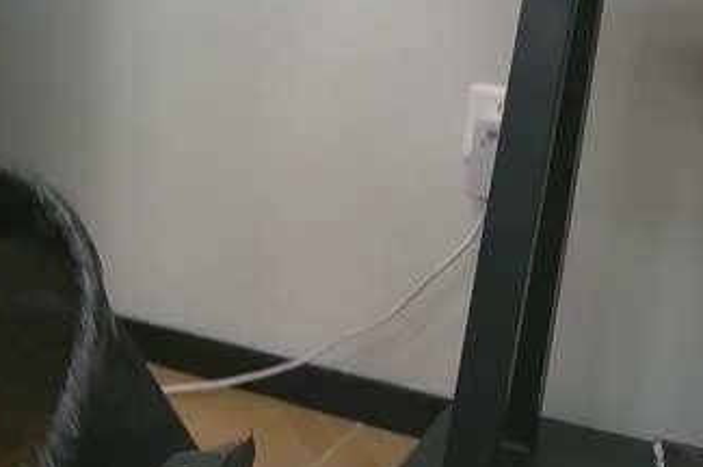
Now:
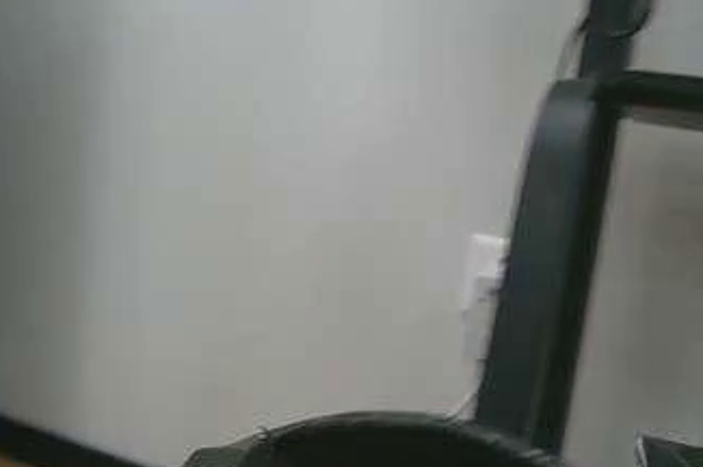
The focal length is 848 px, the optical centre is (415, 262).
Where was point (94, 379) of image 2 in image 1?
[116, 249]
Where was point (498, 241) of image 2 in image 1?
[495, 89]
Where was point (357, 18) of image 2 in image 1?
out of view
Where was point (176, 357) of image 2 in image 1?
[194, 222]
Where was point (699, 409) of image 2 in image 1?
[683, 234]
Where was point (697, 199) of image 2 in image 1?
[680, 39]
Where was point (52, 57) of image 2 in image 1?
out of view
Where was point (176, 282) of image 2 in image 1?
[191, 150]
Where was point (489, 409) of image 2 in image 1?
[500, 206]
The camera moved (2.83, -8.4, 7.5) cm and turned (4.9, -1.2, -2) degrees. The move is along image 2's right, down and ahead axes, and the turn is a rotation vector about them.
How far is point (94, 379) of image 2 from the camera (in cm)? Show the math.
Match in image 1: (116, 249)
Lens distortion: small
Corrected for the turn = (116, 249) rotated by (-4.9, 1.2, 2) degrees = (135, 311)
Shift in y = 311 - 379 = -68 px
Pixels from centre = 311 - 262 = 49 px
Depth = (focal length * move down - pixels from centre * move ahead) / shift = (848 * (-8.4) - 49 * 7.5) / (-68) = (-7123.2 - 367.5) / (-68) = -7490.7 / (-68) = 110.2 cm
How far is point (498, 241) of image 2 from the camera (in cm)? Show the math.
Match in image 1: (495, 89)
Lens distortion: small
Corrected for the turn = (495, 89) rotated by (-4.9, 1.2, 2) degrees = (516, 166)
Shift in y = 166 - 241 = -75 px
Pixels from centre = 166 - 262 = -96 px
Depth = (focal length * move down - pixels from centre * move ahead) / shift = (848 * (-8.4) - (-96) * 7.5) / (-75) = (-7123.2 - (-720)) / (-75) = -6403.2 / (-75) = 85.4 cm
